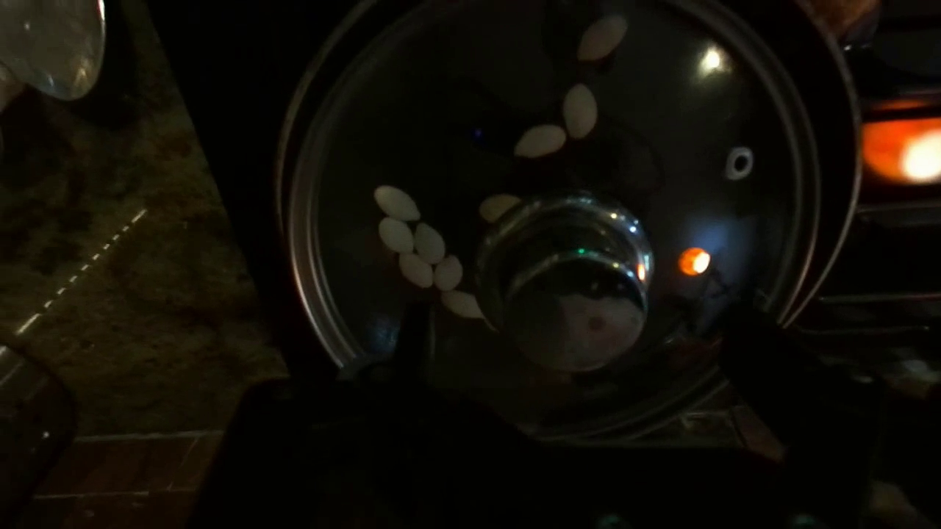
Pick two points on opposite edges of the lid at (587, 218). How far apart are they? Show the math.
Physical size ≈ 18.9 cm
Opposite edges: (287, 218), (815, 218)
Apparent size = 815 − 287 = 528 px
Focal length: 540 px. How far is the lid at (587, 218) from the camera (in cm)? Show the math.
Depth = focal length × physical size / apparent size = 540 × 18.9 / 528 = 19.3 cm
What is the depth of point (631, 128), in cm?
19.9
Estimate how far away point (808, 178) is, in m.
0.188
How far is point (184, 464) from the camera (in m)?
0.395
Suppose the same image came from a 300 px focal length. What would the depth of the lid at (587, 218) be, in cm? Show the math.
Depth = focal length × physical size / apparent size = 300 × 18.9 / 528 = 10.7 cm
